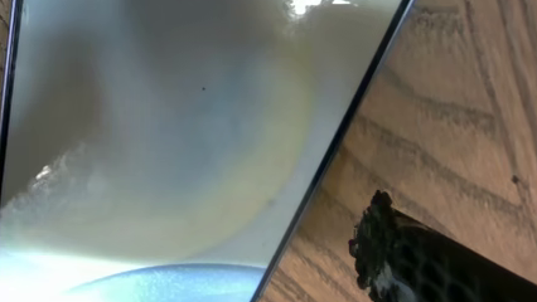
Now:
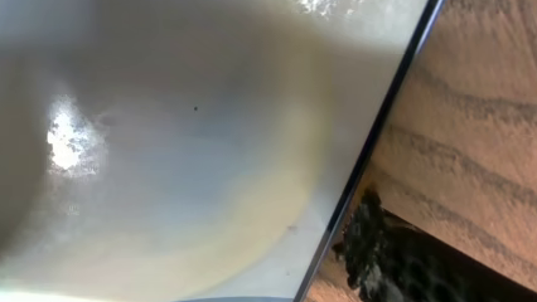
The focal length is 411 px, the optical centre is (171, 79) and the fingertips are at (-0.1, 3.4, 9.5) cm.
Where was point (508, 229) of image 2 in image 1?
[456, 219]
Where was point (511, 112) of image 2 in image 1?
[461, 116]
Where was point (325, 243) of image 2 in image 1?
[299, 217]
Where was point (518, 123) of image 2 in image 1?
[467, 126]
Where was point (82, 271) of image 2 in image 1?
[81, 232]
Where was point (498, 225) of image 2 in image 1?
[448, 215]
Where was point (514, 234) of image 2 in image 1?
[461, 224]
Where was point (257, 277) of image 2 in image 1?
[237, 246]
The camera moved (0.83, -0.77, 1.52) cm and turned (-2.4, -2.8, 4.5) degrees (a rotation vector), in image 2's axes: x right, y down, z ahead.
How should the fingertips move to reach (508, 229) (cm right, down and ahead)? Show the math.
In image 1: (456, 219)
Lens distortion: small
With the camera's turn undone = (456, 219) rotated by (2.4, 2.8, -4.5) degrees = (493, 181)
Disparity in y = 181 - 229 = -48 px
Pixels from centre = 181 - 79 = 102 px
Depth = (focal length * move down - pixels from centre * move ahead) / disparity = (411 * (-0.77) - 102 * 1.52) / (-48) = (-316.47 - 155.04) / (-48) = -471.51 / (-48) = 9.8 cm
Right of the camera: about 8.2 cm
Down from the camera: about 3.6 cm
Offset = (right, down, depth) - fingertips = (8.2, 3.6, 9.8) - (-0.1, 3.4, 9.5) = (8.3, 0.2, 0.3) cm
Between the fingers? no
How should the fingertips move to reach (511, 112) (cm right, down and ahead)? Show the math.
In image 1: (461, 116)
Lens distortion: small
With the camera's turn undone = (461, 116) rotated by (2.4, 2.8, -4.5) degrees = (493, 75)
Disparity in y = 75 - 112 = -37 px
Pixels from centre = 75 - 79 = -4 px
Depth = (focal length * move down - pixels from centre * move ahead) / disparity = (411 * (-0.77) - (-4) * 1.52) / (-37) = (-316.47 - (-6.08)) / (-37) = -310.39 / (-37) = 8.4 cm
Right of the camera = (x - centre x) * depth / focal length = (511 - 171) * 8.4 / 411 = 6.9 cm
Down from the camera = (y - centre y) * depth / focal length = (112 - 79) * 8.4 / 411 = 0.7 cm
Offset = (right, down, depth) - fingertips = (6.9, 0.7, 8.4) - (-0.1, 3.4, 9.5) = (7.0, -2.7, -1.1) cm
Between the fingers? no
